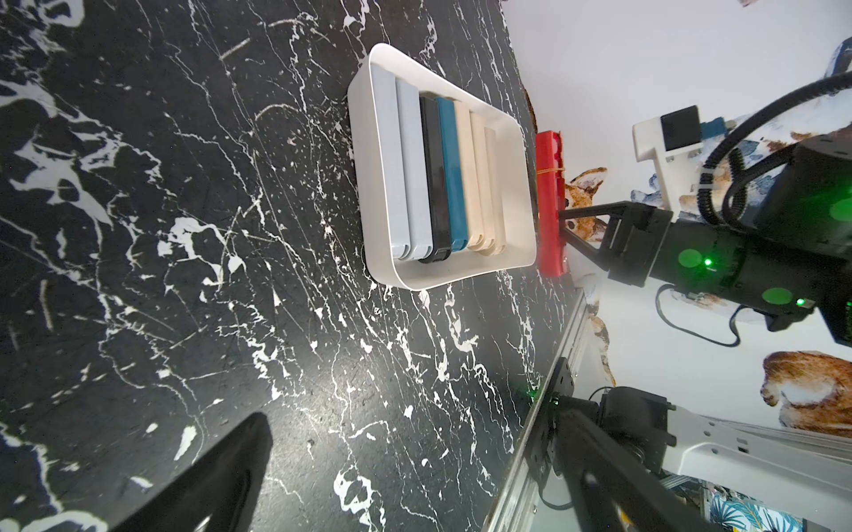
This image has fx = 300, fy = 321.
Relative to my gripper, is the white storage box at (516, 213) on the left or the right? Right
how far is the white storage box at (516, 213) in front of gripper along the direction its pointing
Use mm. 331 mm
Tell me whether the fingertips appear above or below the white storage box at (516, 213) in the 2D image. Below
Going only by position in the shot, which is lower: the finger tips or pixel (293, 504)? Pixel (293, 504)
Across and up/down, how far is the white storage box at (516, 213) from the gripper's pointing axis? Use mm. 139 mm to the right; 43 mm down
